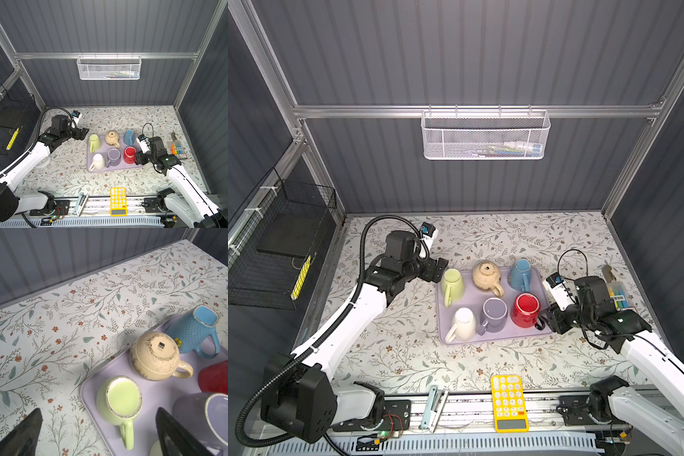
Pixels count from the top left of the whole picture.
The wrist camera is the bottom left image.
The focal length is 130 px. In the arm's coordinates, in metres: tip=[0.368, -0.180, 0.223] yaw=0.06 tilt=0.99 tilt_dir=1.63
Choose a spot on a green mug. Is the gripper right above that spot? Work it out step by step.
Green mug: pixel (121, 401)
Spot straight below the gripper: (97, 419)
Offset right in the image ≈ 0.036 m
Offset up in the image ≈ 0.020 m
Image right, in the arm's axes = (cos(yaw), sin(yaw)) = (cos(0.06), sin(0.06)) = (0.998, 0.060)
Image up, in the arm's axes = (-sin(yaw), cos(yaw)) = (-0.060, 0.998)
Move = offset right · image right + offset up · image up = 0.036 · (0.998, 0.060) + 0.020 · (-0.060, 0.998) = (0.035, 0.022) m
Target = tip + move = (0.368, -0.180) + (0.035, 0.022) = (0.403, -0.158) m
Length of the move = √(0.035² + 0.022²) = 0.041 m
Lined up (within 0.02 m)? 0.041 ≥ 0.02, so no
